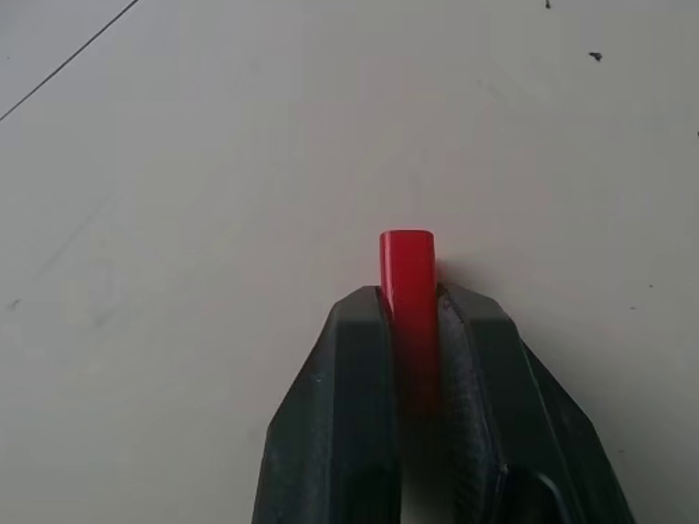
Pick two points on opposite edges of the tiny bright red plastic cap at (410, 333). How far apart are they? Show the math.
Actual size ≈ 3.1 cm
Opposite edges: (406, 230), (414, 413)
Size in pixels = √((414 - 406)² + (413 - 230)²) = 183 px
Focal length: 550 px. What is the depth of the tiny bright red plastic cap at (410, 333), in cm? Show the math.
Distance from the camera = focal length · actual size / size in pixels = 550 · 3.1 / 183 = 9.3 cm
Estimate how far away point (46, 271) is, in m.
0.121
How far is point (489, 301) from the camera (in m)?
0.087
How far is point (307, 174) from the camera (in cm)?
11.9
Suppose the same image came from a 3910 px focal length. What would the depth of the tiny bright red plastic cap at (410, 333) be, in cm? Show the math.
Distance from the camera = focal length · actual size / size in pixels = 3910 · 3.1 / 183 = 66.2 cm
